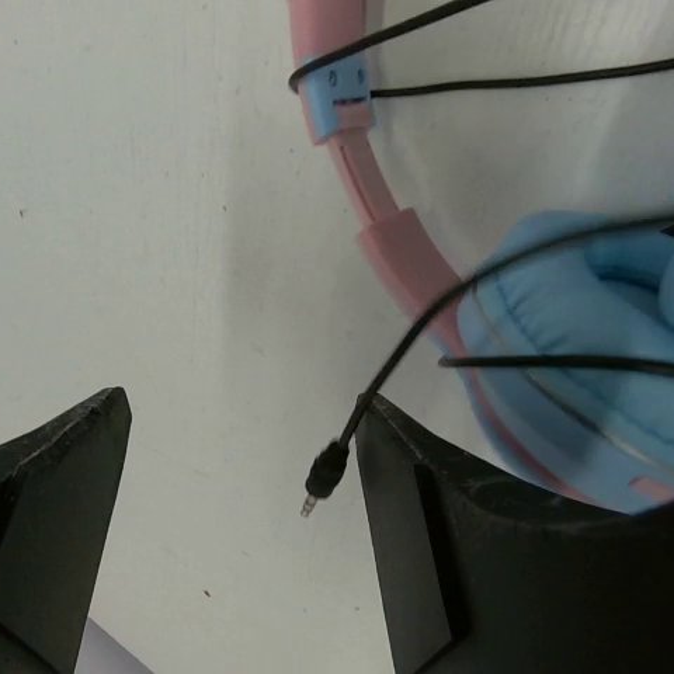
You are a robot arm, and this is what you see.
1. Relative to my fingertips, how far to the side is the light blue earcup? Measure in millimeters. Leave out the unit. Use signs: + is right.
+77
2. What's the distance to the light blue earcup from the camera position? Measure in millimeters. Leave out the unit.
105
